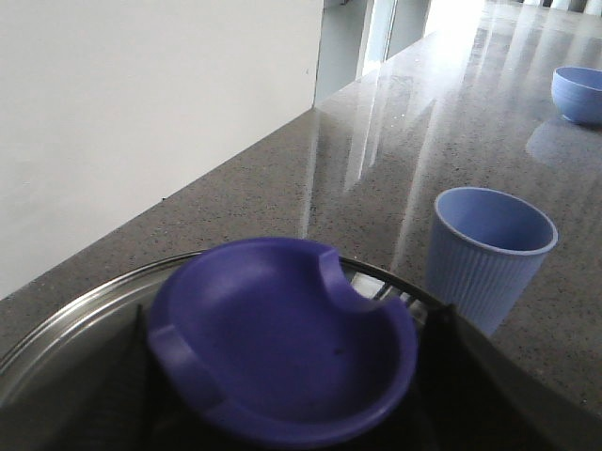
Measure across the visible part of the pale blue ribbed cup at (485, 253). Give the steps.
Real span ~ 7.7 cm
Edges: (434, 218), (528, 283)
Apparent span = sqrt((528 - 434)**2 + (283 - 218)**2) = 114 px
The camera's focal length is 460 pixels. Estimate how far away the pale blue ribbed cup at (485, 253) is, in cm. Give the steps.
Distance = focal length * real span / apparent span = 460 * 7.7 / 114 = 31.1 cm
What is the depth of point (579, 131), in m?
0.76
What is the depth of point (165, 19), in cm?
40.1
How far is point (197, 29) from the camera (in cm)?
44.2
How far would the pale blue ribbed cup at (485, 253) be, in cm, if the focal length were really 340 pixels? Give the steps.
Distance = focal length * real span / apparent span = 340 * 7.7 / 114 = 23.0 cm
